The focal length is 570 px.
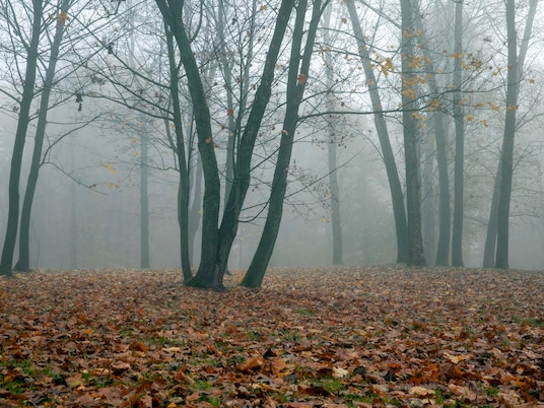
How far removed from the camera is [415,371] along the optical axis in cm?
486

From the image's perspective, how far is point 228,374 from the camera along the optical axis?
4.74 metres

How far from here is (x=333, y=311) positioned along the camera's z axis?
28.7 feet

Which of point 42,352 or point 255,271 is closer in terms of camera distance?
point 42,352

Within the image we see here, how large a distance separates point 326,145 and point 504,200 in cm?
1668

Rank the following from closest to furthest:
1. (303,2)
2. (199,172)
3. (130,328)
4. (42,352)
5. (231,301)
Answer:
(42,352) < (130,328) < (231,301) < (303,2) < (199,172)

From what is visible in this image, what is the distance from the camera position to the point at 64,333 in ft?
19.8

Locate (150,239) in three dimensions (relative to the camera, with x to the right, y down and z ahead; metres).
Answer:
(-9.01, 2.60, 42.79)

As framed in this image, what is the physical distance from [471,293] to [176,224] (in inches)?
1361

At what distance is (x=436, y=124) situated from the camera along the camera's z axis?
20.2 m

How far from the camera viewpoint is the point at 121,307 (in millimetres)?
8393

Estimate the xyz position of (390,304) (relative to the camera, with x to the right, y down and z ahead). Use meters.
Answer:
(1.98, 1.69, 9.58)

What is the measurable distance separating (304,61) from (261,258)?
408cm

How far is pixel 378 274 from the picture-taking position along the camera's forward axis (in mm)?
15749

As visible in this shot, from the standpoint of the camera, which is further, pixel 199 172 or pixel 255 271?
pixel 199 172

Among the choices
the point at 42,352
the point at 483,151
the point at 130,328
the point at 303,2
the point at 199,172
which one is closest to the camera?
the point at 42,352

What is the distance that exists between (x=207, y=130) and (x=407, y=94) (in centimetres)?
383

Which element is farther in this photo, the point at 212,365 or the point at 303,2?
the point at 303,2

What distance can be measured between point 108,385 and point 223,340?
1869mm

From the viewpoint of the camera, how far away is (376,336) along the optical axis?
663 cm

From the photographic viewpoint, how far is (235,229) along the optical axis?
35.0 ft

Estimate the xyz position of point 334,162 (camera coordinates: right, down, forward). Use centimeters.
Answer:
(286, -188, 2619)

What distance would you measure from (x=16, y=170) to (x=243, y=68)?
655 centimetres
